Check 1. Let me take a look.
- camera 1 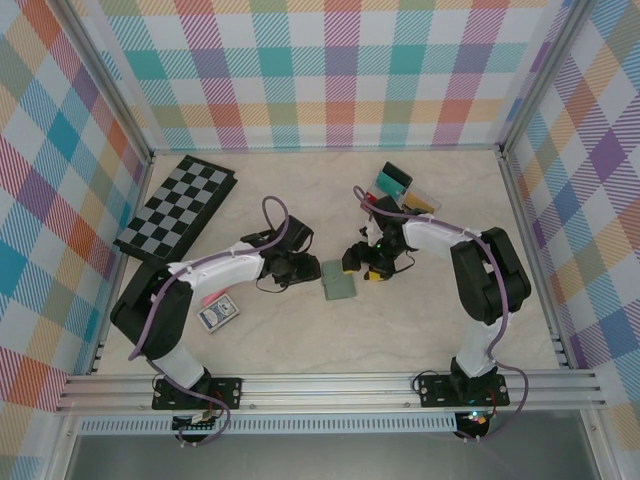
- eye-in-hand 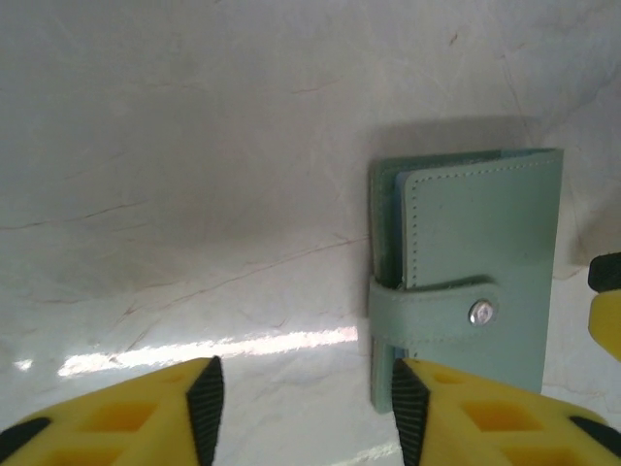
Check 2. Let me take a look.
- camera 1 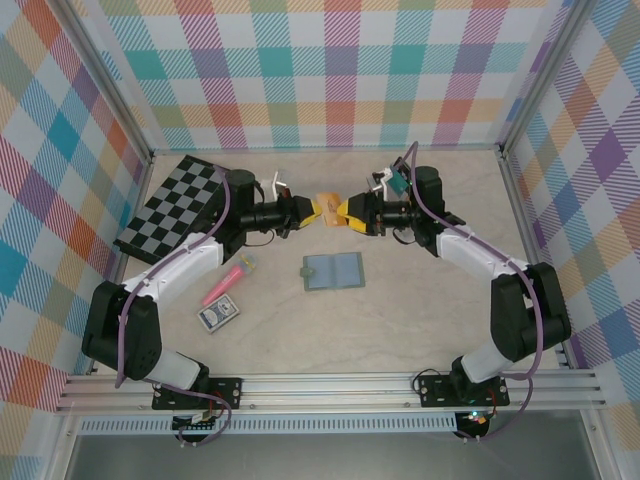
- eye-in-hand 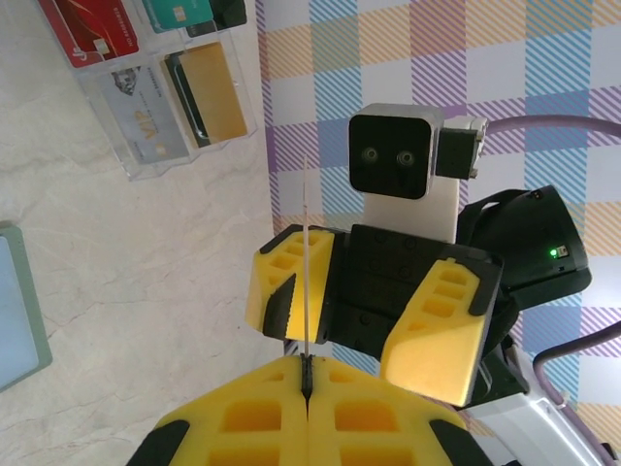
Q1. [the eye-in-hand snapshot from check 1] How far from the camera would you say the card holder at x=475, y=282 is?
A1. 13.8 centimetres.

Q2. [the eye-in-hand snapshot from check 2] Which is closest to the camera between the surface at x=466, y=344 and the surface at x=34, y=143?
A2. The surface at x=466, y=344.

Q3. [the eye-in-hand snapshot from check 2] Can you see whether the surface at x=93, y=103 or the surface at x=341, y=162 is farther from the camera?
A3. The surface at x=341, y=162.

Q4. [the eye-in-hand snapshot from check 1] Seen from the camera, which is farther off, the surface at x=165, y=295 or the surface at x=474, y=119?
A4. The surface at x=474, y=119.

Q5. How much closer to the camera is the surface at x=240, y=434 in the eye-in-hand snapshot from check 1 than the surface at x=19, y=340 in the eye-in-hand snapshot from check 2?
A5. 11.8 centimetres.

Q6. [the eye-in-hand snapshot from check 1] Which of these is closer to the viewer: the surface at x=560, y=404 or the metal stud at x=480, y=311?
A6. The surface at x=560, y=404.

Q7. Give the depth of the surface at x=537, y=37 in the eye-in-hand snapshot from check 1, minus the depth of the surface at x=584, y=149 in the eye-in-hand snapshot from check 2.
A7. -45.5 centimetres.

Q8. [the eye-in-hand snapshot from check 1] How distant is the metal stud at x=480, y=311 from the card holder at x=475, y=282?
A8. 1.0 centimetres.

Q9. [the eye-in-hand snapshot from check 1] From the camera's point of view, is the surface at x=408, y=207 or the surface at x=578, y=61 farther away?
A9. The surface at x=578, y=61.

